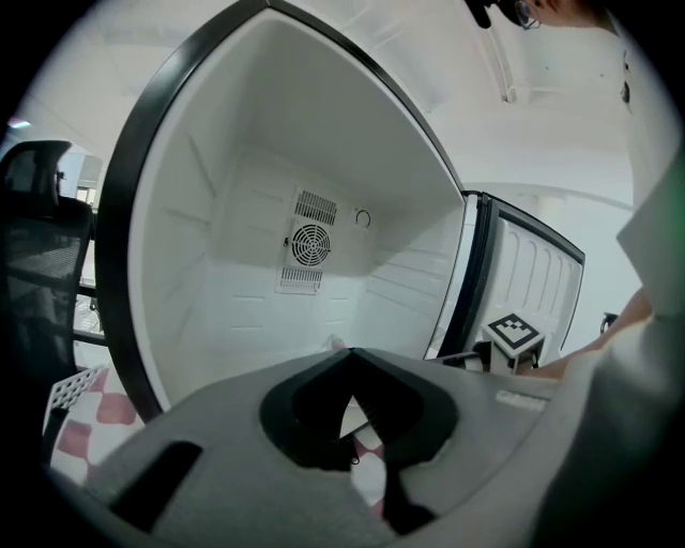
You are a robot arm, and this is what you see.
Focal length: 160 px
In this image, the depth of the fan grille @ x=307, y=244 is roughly 12 in.
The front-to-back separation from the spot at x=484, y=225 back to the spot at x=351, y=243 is 6 in.
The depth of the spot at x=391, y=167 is 8 in.
